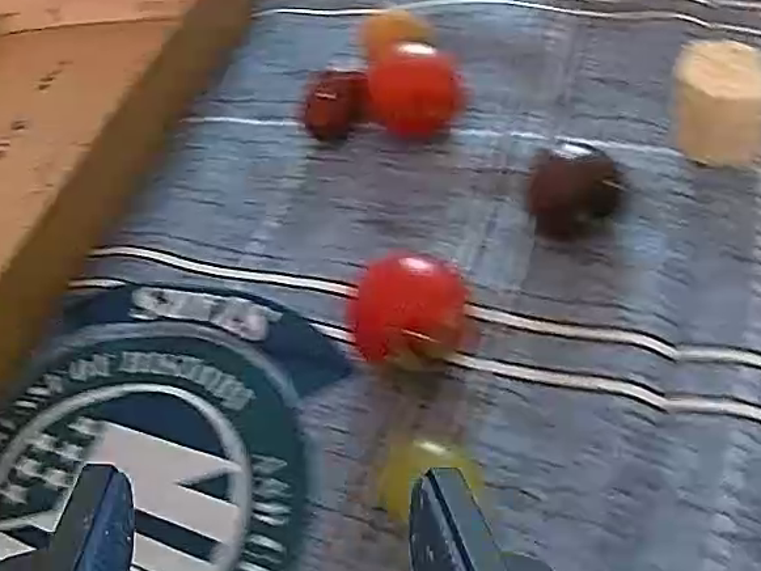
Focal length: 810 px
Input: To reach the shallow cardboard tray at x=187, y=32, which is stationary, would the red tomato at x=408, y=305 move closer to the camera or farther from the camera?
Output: Farther
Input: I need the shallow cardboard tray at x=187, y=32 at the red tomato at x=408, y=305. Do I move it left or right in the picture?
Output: Right
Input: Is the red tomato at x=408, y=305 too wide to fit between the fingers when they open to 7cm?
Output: No
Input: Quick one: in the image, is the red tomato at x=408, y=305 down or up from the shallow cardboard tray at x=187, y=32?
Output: Down
